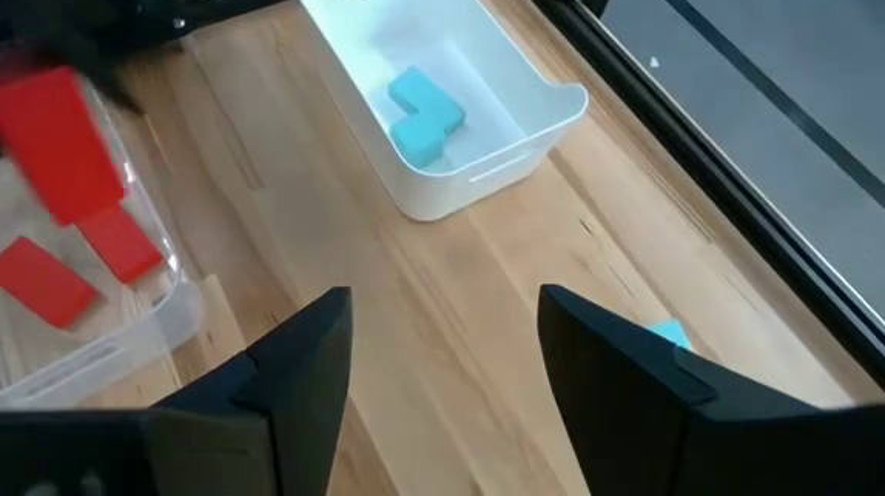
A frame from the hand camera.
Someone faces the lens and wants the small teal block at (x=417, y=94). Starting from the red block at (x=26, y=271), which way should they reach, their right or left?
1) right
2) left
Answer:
2) left
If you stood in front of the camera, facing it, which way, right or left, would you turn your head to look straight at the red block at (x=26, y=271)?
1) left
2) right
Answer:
2) right
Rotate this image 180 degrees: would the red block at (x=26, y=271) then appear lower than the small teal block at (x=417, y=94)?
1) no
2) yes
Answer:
1) no
